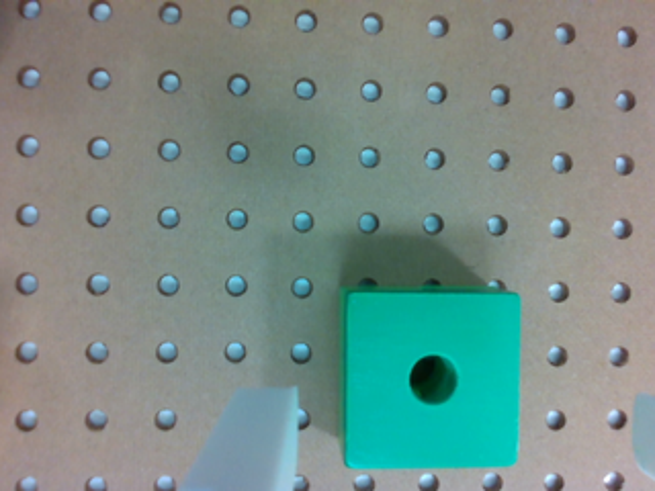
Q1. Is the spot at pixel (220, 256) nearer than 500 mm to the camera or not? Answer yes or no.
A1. Yes

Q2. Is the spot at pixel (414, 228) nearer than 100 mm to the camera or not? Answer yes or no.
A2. No

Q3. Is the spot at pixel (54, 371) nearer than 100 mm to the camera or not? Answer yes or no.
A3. No

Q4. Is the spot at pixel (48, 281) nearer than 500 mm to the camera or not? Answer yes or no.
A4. Yes

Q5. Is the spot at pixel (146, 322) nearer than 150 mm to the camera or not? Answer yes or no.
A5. No

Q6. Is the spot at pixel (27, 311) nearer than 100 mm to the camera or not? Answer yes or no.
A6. No

